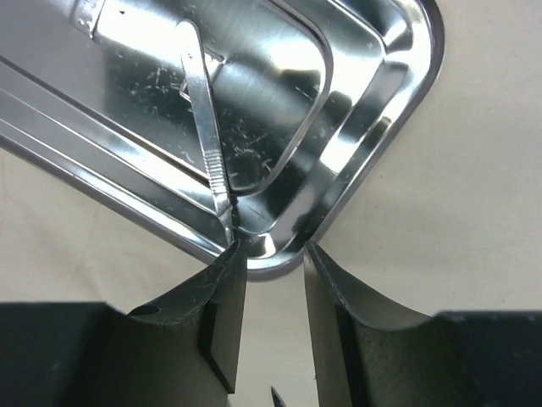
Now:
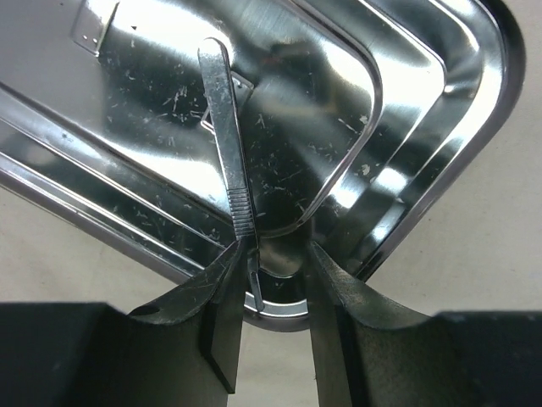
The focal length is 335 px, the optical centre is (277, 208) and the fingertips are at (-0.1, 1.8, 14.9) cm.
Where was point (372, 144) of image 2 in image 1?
[326, 110]
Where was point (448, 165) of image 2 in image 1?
[390, 126]
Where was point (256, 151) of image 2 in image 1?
[227, 117]
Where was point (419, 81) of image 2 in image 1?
[362, 54]
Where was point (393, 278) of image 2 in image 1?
[352, 232]
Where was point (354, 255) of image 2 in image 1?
[315, 210]
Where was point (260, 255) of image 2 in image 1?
[234, 213]
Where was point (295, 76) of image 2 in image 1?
[258, 52]
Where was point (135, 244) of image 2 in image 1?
[125, 205]
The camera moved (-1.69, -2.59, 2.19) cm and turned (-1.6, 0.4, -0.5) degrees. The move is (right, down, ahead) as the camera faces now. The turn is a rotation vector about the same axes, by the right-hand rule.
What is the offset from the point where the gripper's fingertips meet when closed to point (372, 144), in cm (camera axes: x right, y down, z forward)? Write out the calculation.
Match in image 1: (326, 110)
Lens distortion: small
Corrected for the turn = (326, 110) rotated by (1.6, -0.4, 0.5) degrees = (325, 100)
Parallax in x = 325 - 372 = -47 px
Pixels from centre = 325 - 277 = 48 px
Depth = (focal length × move right - pixels from centre × move ahead) / parallax = (335 × (-1.69) - 48 × 2.19) / (-47) = (-566.15 - 105.12) / (-47) = -671.27 / (-47) = 14.3 cm
Right of the camera = (x - centre x) × depth / focal length = (372 - 277) × 14.3 / 335 = 4.1 cm
Down from the camera = (y - centre y) × depth / focal length = (144 - 208) × 14.3 / 335 = -2.7 cm
From the fingertips = (right, down, depth) - fingertips = (4.1, -2.7, 14.3) - (-0.1, 1.8, 14.9) = (4.2, -4.5, -0.6) cm
Would closing now pinch that exact spot? no
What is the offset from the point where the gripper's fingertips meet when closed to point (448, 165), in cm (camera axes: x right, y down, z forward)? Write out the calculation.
Match in image 1: (390, 126)
Lens distortion: small
Corrected for the turn = (390, 126) rotated by (1.6, -0.4, 0.5) degrees = (389, 117)
Parallax in x = 389 - 448 = -59 px
Pixels from centre = 389 - 277 = 112 px
Depth = (focal length × move right - pixels from centre × move ahead) / parallax = (335 × (-1.69) - 112 × 2.19) / (-59) = (-566.15 - 245.28) / (-59) = -811.43 / (-59) = 13.8 cm
Right of the camera = (x - centre x) × depth / focal length = (448 - 277) × 13.8 / 335 = 7.0 cm
Down from the camera = (y - centre y) × depth / focal length = (165 - 208) × 13.8 / 335 = -1.8 cm
From the fingertips = (right, down, depth) - fingertips = (7.0, -1.8, 13.8) - (-0.1, 1.8, 14.9) = (7.1, -3.6, -1.1) cm
Would closing now pinch that exact spot? no
